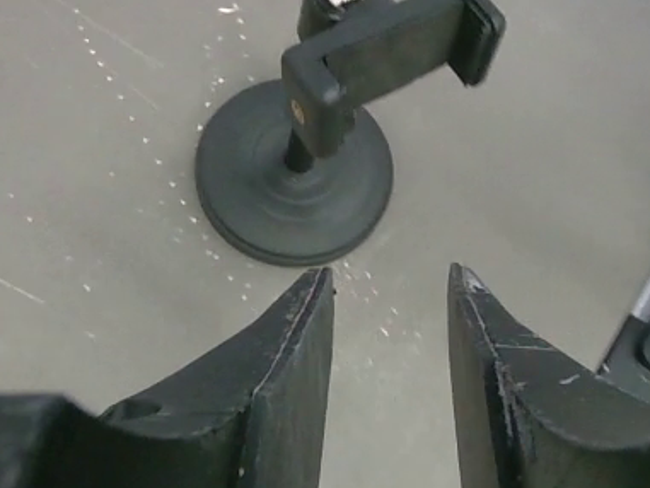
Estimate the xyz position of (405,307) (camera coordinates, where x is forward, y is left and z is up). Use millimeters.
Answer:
(380, -46, -36)

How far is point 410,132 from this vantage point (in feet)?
1.346

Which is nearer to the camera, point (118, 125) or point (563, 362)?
point (563, 362)

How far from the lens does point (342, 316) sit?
374 mm

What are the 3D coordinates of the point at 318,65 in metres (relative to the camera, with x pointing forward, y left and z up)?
(0.198, 0.002, 0.054)

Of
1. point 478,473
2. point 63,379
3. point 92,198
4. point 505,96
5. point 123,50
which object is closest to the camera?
point 478,473

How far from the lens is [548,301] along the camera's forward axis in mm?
395

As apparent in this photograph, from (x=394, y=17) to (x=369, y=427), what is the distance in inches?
9.02

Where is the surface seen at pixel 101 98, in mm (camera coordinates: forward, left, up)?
(387, 127, 84)

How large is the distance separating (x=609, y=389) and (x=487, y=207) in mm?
332

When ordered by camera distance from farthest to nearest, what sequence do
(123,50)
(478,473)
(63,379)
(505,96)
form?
(505,96) > (123,50) > (63,379) > (478,473)

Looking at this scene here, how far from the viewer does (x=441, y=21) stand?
0.701ft

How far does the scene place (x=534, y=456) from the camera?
2.00 inches

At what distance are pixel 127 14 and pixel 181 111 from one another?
0.235 ft

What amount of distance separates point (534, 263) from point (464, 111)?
106 mm

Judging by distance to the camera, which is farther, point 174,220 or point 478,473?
point 174,220

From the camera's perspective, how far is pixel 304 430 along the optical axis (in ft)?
0.338

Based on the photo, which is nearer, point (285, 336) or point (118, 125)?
point (285, 336)

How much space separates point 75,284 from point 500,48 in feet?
0.989

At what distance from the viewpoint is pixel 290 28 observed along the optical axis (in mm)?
417

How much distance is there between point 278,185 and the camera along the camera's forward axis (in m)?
0.368

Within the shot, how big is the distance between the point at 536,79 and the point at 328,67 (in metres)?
0.276

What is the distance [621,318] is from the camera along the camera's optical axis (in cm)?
39.9
